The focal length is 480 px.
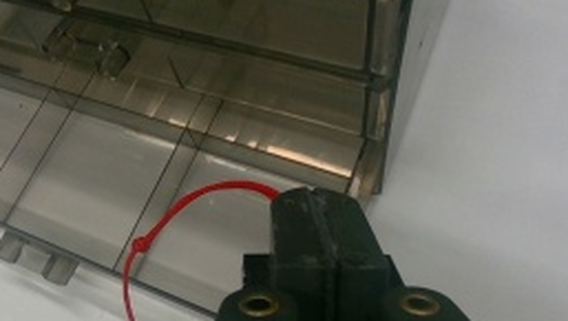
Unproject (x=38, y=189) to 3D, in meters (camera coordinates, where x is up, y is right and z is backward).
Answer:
(-0.013, -0.113, -0.217)

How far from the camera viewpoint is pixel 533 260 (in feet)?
0.58

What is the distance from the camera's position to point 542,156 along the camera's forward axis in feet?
0.64

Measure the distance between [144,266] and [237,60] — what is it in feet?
0.30

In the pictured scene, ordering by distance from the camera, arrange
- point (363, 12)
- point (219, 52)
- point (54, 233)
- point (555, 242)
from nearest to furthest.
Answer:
point (363, 12) → point (219, 52) → point (555, 242) → point (54, 233)

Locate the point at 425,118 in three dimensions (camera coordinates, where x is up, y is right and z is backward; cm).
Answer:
(1.8, 6.1, -21.1)

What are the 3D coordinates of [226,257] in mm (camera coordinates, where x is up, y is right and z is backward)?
(-39, -23, -190)

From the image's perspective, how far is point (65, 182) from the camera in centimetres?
21.7

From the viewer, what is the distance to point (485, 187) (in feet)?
0.63

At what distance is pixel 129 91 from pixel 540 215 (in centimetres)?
17.0

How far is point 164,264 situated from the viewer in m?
0.19

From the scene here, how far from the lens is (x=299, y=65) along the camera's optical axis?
5.73 inches

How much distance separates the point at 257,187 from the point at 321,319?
0.428 feet

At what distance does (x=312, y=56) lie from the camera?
140mm

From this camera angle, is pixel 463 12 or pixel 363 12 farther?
pixel 463 12

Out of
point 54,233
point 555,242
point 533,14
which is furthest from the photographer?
point 533,14

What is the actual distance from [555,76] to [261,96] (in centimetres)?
13.3

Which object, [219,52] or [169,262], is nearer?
[219,52]

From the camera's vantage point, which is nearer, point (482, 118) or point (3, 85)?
point (482, 118)

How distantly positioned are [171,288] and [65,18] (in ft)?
0.36

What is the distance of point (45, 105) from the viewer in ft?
0.79

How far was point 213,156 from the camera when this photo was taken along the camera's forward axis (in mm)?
213

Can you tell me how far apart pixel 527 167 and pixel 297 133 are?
9.3cm
